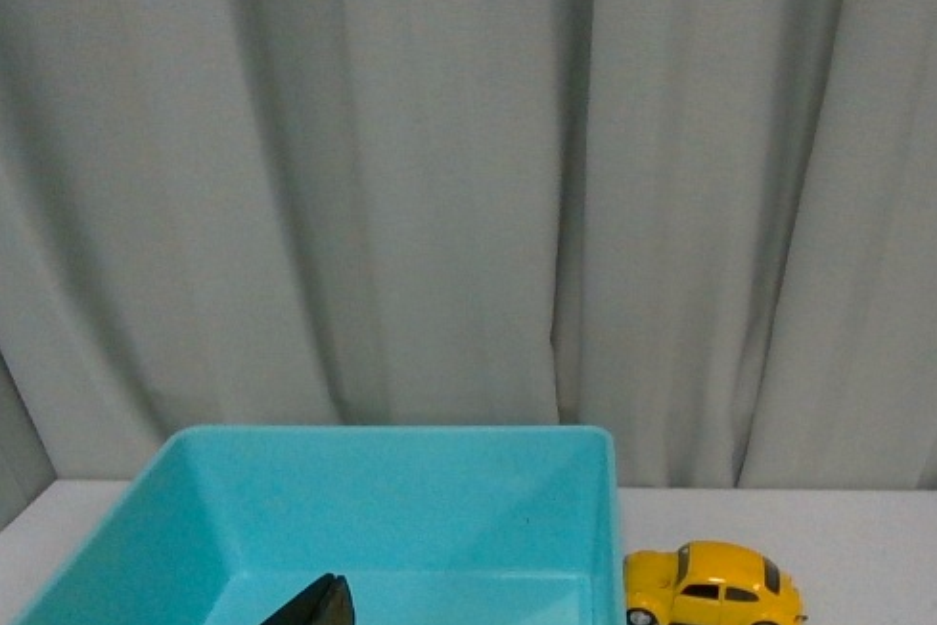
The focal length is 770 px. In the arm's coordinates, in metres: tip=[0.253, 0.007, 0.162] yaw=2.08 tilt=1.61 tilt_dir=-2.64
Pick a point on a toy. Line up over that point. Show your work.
Toy: pixel (715, 591)
Where the gripper would land: below the picture
Gap right in the picture ≈ 0.070 m
Gap up in the picture ≈ 0.242 m
Picture right, in the arm's axes = (cos(yaw), sin(yaw)) = (cos(2.08), sin(2.08)) = (-0.487, 0.873)
Picture up, in the arm's axes = (-sin(yaw), cos(yaw)) = (-0.873, -0.487)
Move = gap right · picture right + gap up · picture up = 0.070 · (-0.487, 0.873) + 0.242 · (-0.873, -0.487) = (-0.245, -0.057) m
Goal = tip + move = (0.253, 0.007) + (-0.245, -0.057) = (0.008, -0.050) m
Length of the move = √((-0.245)² + (-0.057)²) = 0.252 m
Lined up already (within 0.02 m)? 0.252 ≥ 0.02, so no
